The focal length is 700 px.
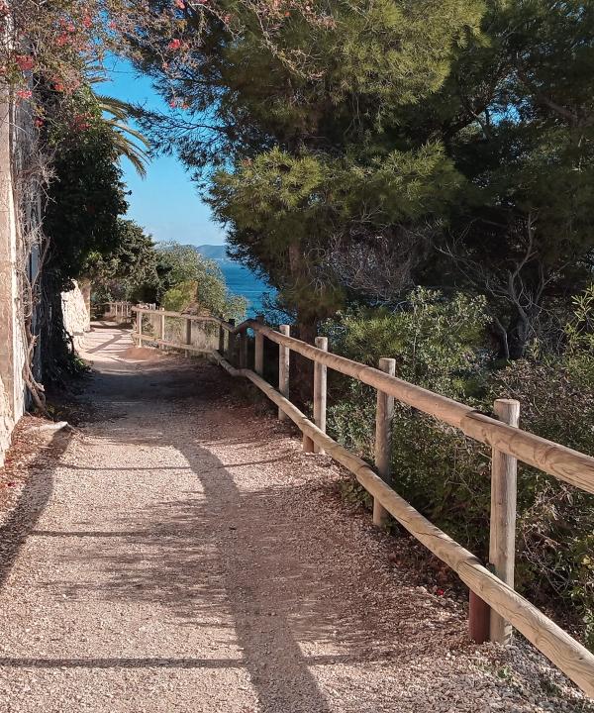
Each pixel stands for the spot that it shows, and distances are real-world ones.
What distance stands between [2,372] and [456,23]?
6.12 meters

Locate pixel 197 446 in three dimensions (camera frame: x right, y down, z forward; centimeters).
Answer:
(-106, 95, 750)

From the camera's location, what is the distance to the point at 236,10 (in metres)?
7.13

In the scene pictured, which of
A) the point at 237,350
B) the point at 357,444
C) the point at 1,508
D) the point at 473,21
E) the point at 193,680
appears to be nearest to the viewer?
the point at 193,680

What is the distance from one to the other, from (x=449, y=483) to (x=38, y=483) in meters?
3.38

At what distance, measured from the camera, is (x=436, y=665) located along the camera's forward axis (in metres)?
2.99

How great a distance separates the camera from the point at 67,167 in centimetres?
1041

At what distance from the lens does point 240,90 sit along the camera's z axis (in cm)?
861

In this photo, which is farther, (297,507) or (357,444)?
(357,444)

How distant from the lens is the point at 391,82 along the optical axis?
7914 mm

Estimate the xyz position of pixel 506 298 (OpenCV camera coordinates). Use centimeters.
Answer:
(283, -78, 953)

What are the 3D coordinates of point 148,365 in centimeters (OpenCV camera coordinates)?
(-357, 23, 1689)

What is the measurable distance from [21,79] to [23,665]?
176 inches

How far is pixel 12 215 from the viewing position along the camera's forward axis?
7.21 metres

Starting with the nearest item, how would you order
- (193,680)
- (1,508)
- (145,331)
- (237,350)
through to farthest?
(193,680) → (1,508) → (237,350) → (145,331)

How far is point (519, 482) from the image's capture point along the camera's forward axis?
13.3 feet

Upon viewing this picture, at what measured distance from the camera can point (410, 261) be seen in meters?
8.80

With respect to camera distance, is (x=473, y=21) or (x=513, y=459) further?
(x=473, y=21)

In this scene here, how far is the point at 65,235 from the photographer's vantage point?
1072 cm

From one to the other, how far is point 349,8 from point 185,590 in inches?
248

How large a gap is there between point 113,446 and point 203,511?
8.49ft

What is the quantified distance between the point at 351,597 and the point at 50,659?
153 cm

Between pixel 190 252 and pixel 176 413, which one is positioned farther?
pixel 190 252
